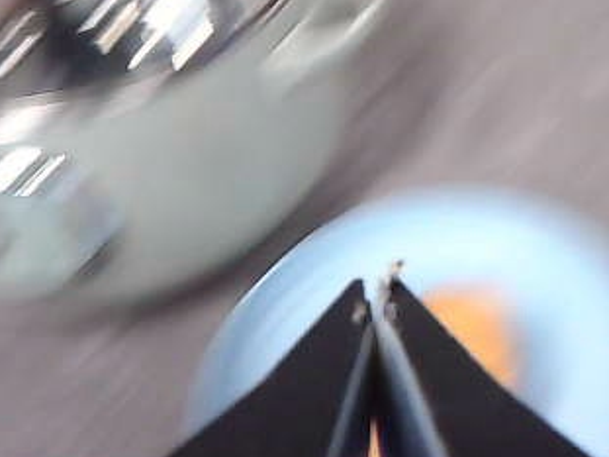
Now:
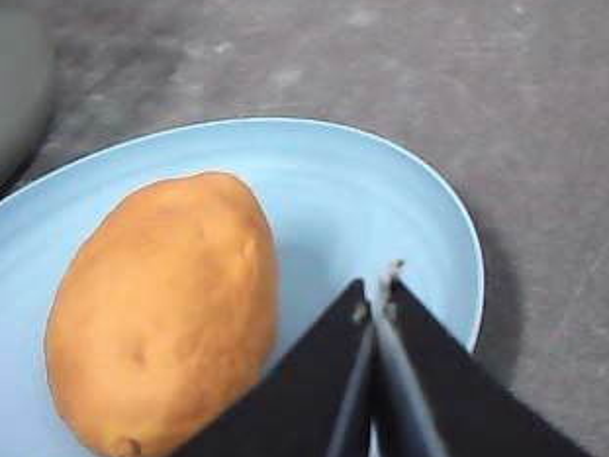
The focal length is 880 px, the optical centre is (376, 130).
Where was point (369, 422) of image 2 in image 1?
on the gripper
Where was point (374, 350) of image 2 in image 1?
on the gripper
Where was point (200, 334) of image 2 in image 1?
hidden
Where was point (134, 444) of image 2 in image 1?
out of view
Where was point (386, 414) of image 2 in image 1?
on the gripper
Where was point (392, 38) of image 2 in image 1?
out of view
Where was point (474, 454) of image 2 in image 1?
on the gripper
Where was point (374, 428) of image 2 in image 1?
on the gripper
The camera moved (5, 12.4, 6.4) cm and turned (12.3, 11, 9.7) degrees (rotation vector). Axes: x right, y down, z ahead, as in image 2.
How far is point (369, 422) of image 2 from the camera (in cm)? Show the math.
Same point in image 1: it moves with the camera, so can't triangulate
Depth by eye ≈ 11.7 cm
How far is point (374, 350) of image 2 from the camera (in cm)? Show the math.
Same point in image 1: it moves with the camera, so can't triangulate
Depth by eye ≈ 11.2 cm
